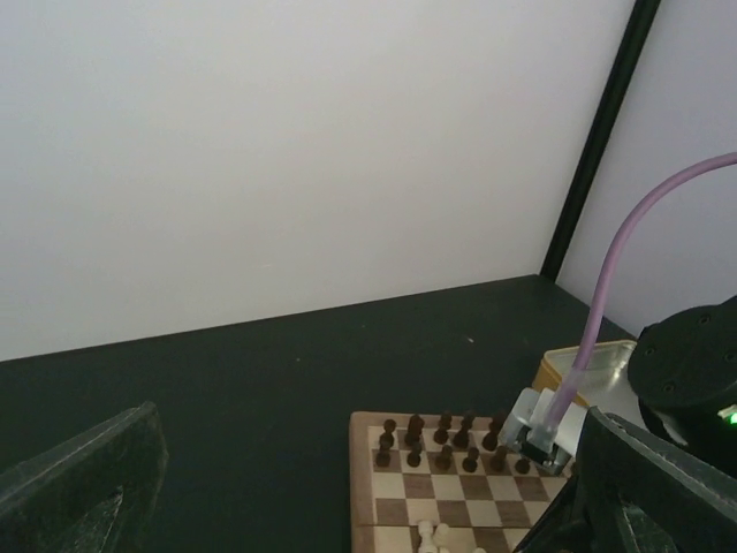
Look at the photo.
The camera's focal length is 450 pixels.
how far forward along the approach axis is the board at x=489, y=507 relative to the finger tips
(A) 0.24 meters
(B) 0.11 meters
(A)
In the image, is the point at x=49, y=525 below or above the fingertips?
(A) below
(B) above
(A)
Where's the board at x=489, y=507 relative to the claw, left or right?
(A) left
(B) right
(B)
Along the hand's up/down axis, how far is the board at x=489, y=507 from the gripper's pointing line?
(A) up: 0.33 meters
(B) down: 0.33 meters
(B)
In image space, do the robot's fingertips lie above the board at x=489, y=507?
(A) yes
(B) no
(A)
